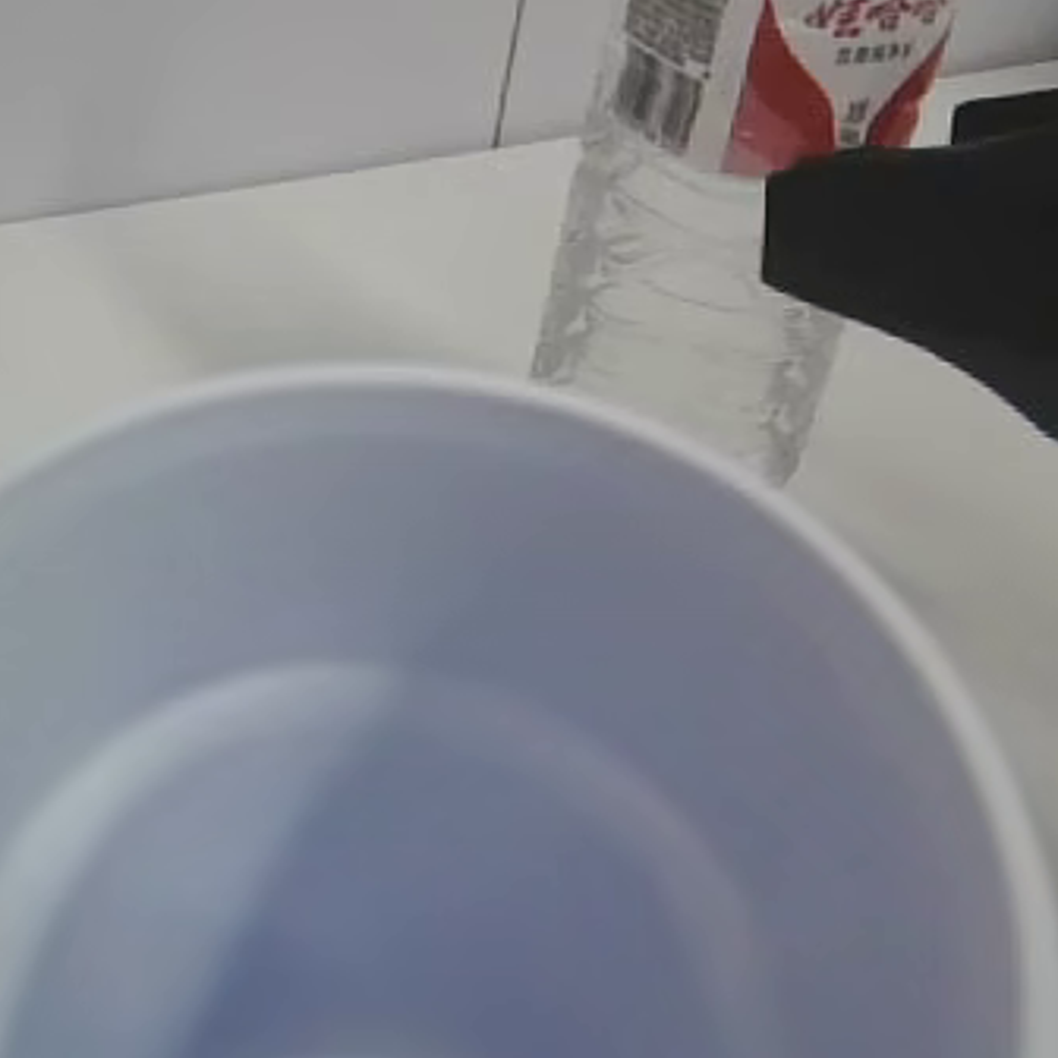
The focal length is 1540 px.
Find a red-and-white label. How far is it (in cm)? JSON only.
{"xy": [776, 51], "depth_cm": 29.3}
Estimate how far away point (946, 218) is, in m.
0.272
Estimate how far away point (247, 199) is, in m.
0.519
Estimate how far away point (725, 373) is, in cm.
34.0
